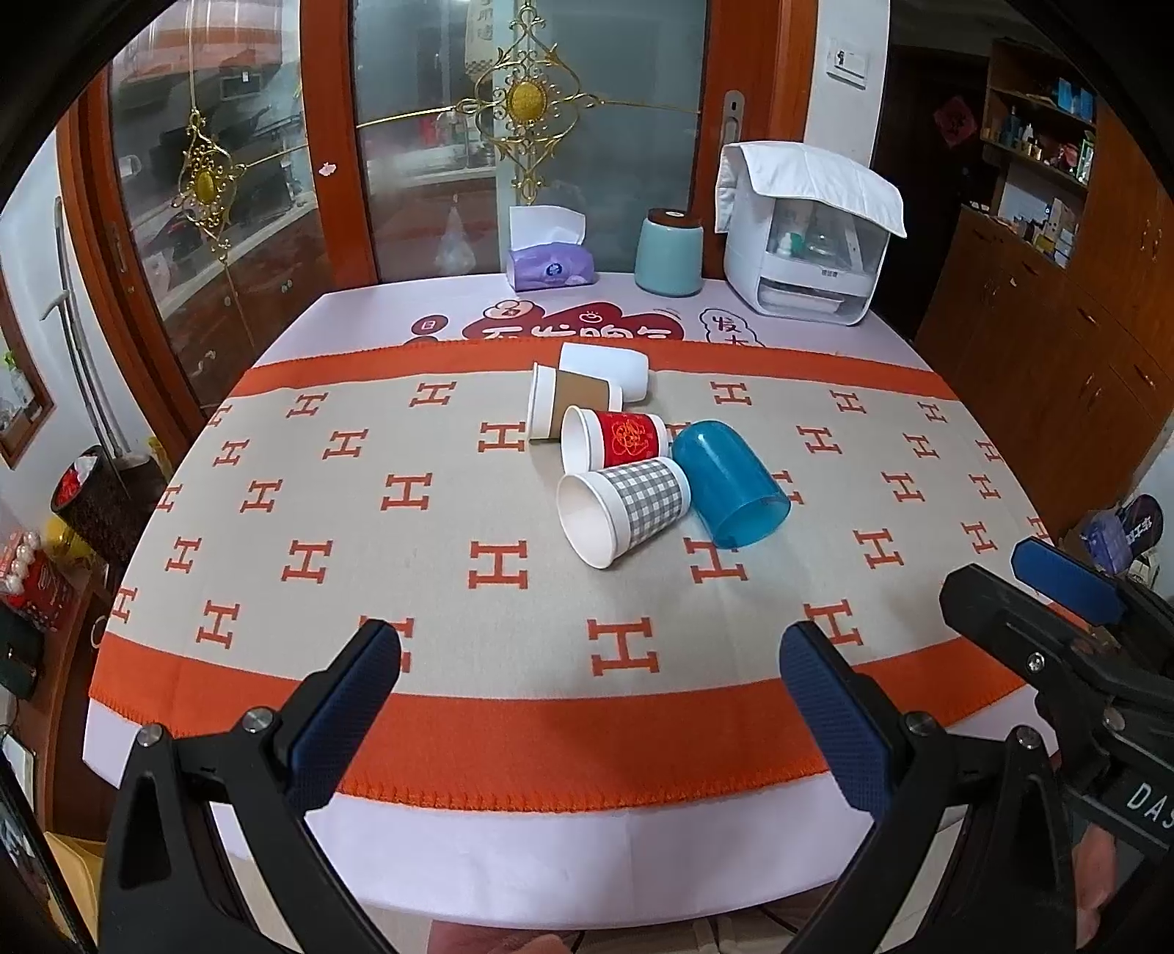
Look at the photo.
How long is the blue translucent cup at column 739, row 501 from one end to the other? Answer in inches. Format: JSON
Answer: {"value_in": 4.5}
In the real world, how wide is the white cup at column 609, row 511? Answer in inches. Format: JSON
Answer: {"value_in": 2.3}
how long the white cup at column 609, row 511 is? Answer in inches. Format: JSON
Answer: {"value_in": 4.2}
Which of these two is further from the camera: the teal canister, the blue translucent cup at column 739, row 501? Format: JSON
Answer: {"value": "teal canister"}
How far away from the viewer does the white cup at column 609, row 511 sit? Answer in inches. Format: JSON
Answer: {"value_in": 11.9}
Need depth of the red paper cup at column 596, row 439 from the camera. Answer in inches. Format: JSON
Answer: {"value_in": 14.0}
